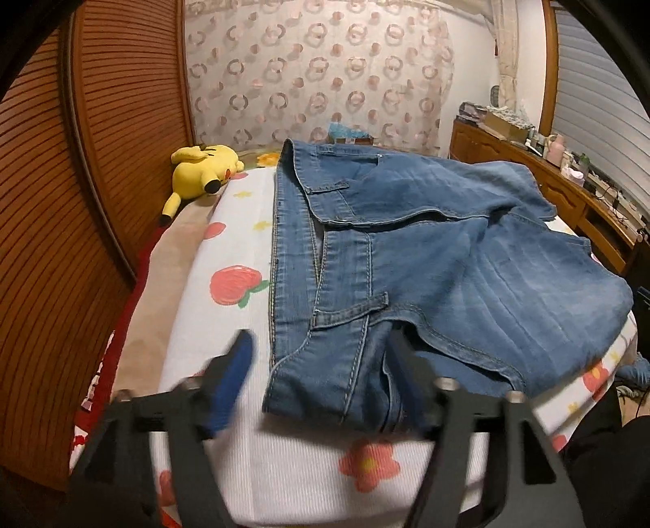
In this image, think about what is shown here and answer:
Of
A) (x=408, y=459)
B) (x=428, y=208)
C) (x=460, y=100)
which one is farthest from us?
(x=460, y=100)

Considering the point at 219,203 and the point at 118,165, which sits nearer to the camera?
the point at 219,203

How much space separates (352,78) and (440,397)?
211.4 cm

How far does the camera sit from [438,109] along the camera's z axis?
160.9 cm

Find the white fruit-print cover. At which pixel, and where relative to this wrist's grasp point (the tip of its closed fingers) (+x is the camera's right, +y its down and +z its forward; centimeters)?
(239,243), offset (-7.8, -6.4, 11.4)

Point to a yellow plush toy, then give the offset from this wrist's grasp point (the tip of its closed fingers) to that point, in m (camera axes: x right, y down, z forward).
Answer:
(202, 169), offset (-0.395, -0.389, 0.622)

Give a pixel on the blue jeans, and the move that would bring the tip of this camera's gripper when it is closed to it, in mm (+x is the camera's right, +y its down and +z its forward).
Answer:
(427, 264), offset (85, -41, 56)

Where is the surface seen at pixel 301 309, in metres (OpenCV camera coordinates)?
(-0.012, 0.026, 0.179)

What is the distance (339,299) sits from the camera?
181 mm

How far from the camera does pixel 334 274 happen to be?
20.3 cm

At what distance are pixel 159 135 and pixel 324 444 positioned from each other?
39.18 inches

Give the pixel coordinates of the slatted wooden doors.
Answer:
[81, 182]

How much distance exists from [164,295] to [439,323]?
0.53 meters

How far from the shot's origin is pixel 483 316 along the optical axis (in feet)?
0.53

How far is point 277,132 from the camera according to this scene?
1.78 metres

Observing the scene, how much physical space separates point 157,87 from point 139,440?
1042 millimetres

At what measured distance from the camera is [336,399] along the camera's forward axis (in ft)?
0.40

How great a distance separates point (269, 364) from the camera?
0.15 metres

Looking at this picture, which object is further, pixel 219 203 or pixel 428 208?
pixel 219 203

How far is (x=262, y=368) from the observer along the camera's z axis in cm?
15.2

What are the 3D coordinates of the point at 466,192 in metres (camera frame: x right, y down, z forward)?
(0.200, -0.108, 0.287)
